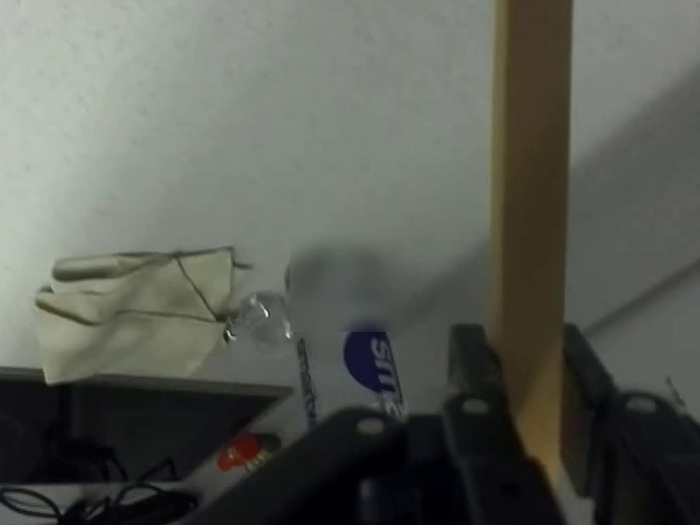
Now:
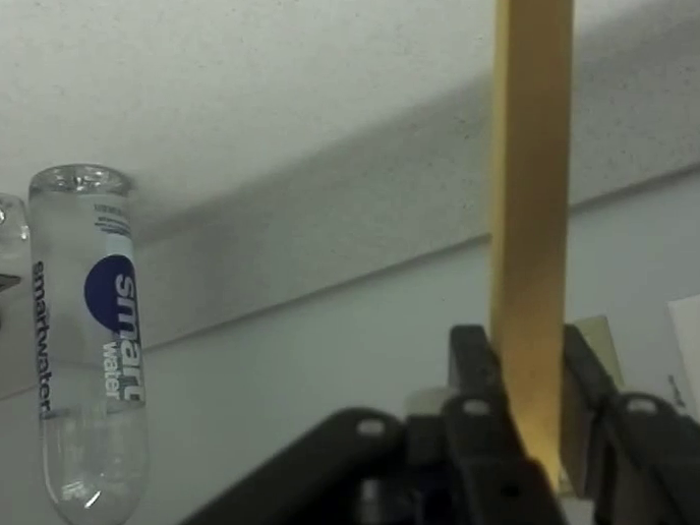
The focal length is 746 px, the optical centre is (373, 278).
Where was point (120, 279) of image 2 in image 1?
[375, 343]
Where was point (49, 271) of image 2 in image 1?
[310, 347]
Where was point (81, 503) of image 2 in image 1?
out of view
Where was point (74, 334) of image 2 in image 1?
[340, 402]
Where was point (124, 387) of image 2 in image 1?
hidden
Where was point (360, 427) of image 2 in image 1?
on the gripper
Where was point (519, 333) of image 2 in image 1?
moved
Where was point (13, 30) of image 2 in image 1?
[248, 106]
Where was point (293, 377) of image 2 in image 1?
hidden
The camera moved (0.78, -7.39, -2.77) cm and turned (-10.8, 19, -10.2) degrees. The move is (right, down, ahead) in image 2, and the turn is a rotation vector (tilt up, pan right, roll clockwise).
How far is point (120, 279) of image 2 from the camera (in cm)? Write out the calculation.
In image 1: (375, 343)
Lens distortion: small
Without the rotation = (375, 343) rotated by (10.8, -19, 10.2) degrees = (119, 177)
Disparity in y = 177 - 279 = -102 px
Pixels from centre = 177 - 278 = -101 px
Depth = (focal length * move down - pixels from centre * move ahead) / disparity = (746 * (-7.39) - (-101) * (-2.77)) / (-102) = (-5512.94 - 279.77) / (-102) = -5792.71 / (-102) = 56.8 cm
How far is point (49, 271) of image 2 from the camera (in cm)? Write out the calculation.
In image 1: (310, 347)
Lens distortion: small
Without the rotation = (310, 347) rotated by (10.8, -19, 10.2) degrees = (44, 168)
Disparity in y = 168 - 271 = -103 px
Pixels from centre = 168 - 278 = -110 px
Depth = (focal length * move down - pixels from centre * move ahead) / disparity = (746 * (-7.39) - (-110) * (-2.77)) / (-103) = (-5512.94 - 304.7) / (-103) = -5817.64 / (-103) = 56.5 cm
